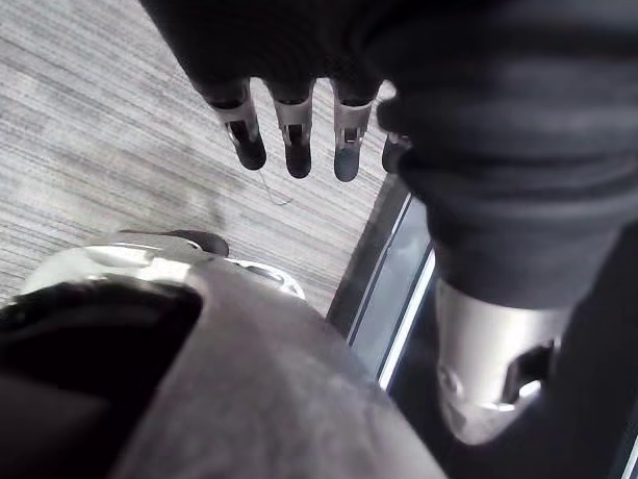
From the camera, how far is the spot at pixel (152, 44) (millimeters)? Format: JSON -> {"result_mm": 521}
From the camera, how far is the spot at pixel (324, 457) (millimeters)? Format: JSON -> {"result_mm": 70}
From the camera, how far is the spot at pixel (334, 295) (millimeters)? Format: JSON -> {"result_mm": 642}
